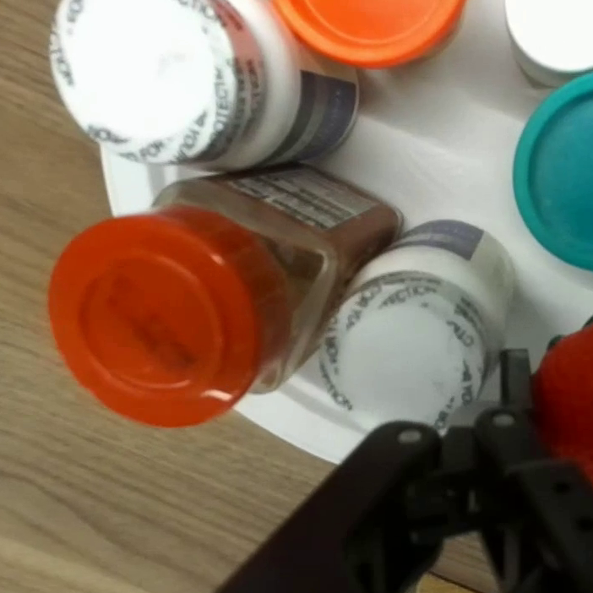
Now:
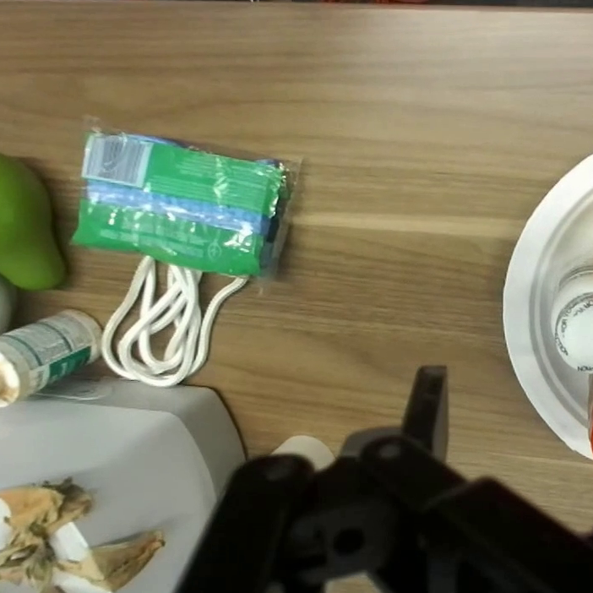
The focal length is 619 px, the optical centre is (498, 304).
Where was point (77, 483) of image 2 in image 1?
out of view
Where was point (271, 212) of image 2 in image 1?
out of view
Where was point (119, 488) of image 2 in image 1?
out of view
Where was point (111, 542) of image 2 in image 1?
out of view
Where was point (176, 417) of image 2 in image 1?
out of view
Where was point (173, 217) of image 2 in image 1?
out of view
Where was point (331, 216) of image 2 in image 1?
out of view
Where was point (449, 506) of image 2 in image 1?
on the gripper
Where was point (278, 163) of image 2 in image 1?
out of view
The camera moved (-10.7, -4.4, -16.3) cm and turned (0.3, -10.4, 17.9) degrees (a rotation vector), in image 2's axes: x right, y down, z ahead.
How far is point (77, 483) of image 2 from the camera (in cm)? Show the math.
Same point in image 1: out of view, so can't triangulate
Depth by eye ~ 33.6 cm
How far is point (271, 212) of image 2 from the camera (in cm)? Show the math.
Same point in image 1: out of view, so can't triangulate
Depth by eye ~ 37.1 cm
